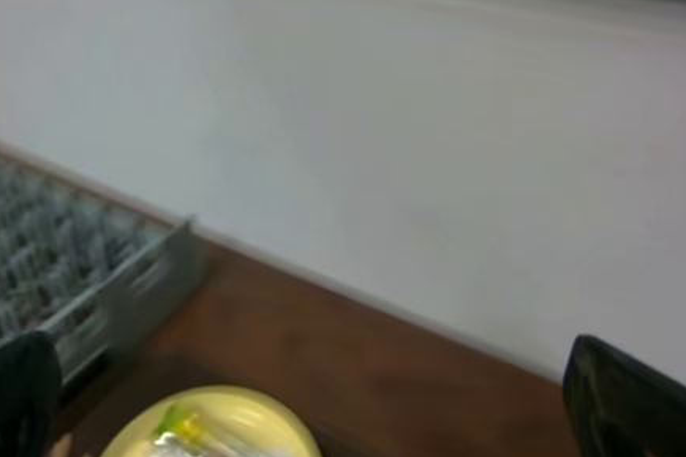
Which direction, left or right, aligns the end effector with the yellow plate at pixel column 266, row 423? Left
At what distance from the camera does the yellow plate appear? Approximately 18.1 inches
Gripper frame: the yellow plate's up/down offset from the tool axis? 12.2 inches down
